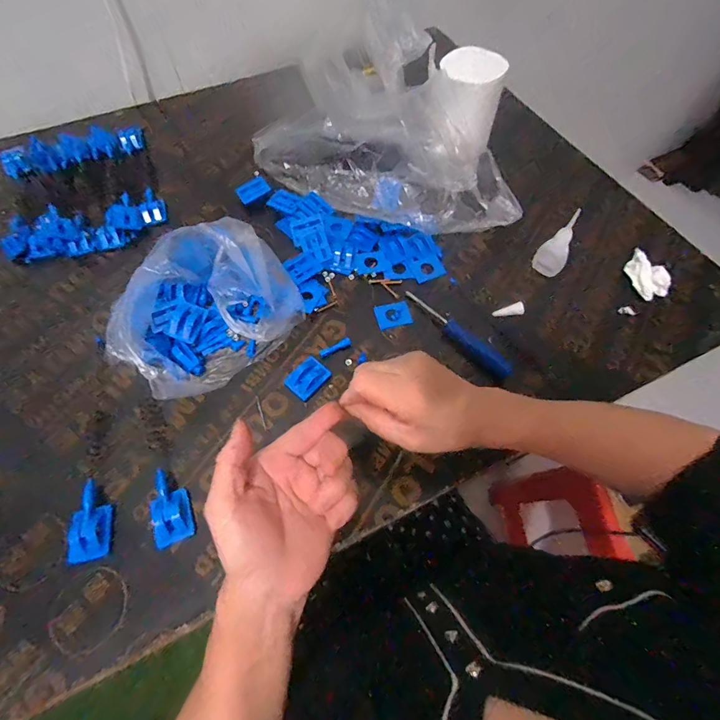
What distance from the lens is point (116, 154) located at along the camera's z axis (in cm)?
60.1

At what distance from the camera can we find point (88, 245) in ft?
1.71

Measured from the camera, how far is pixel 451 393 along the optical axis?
307 millimetres

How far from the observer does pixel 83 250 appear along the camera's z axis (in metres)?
0.52

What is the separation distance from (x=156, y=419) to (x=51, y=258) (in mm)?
296

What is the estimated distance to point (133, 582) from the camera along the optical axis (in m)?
0.34

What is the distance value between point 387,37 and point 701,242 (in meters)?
0.55

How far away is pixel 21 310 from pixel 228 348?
0.912 ft

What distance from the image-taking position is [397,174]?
1.799 feet

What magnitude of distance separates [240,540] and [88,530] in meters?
0.21

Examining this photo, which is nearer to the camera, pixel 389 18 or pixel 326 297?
pixel 326 297

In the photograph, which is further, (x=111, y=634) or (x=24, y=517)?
(x=24, y=517)

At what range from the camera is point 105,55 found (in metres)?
0.64

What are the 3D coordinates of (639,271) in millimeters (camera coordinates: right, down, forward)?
(341, -107, 469)

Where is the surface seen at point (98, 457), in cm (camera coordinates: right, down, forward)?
(-26.4, 9.9, 38.9)

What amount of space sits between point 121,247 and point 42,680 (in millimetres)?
475

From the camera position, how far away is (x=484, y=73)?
51.5 cm

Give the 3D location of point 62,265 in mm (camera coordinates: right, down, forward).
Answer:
(-394, -126, 510)

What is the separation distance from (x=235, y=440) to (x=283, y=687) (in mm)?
180

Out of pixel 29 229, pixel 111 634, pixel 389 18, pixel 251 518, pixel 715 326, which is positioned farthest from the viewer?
pixel 389 18

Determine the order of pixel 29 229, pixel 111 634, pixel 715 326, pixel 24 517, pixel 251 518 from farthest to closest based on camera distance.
pixel 29 229
pixel 715 326
pixel 24 517
pixel 111 634
pixel 251 518

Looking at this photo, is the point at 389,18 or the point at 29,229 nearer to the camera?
the point at 29,229

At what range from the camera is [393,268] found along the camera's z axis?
0.50 meters
